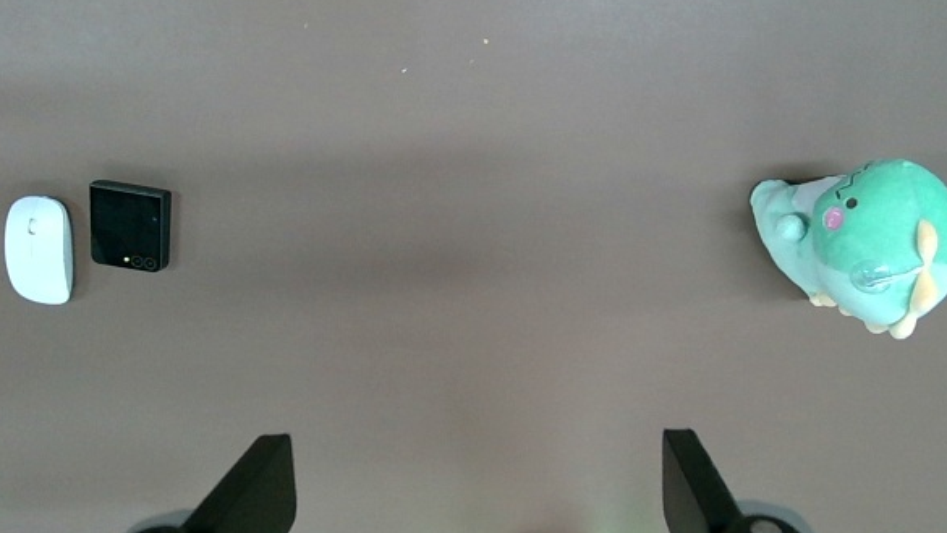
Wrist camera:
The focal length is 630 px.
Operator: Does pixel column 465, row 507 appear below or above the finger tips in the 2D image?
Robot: below
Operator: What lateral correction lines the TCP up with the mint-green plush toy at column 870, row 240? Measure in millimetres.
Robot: right by 263 millimetres
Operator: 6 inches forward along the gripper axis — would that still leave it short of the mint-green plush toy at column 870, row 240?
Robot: yep
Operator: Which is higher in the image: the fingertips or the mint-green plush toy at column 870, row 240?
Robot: the mint-green plush toy at column 870, row 240
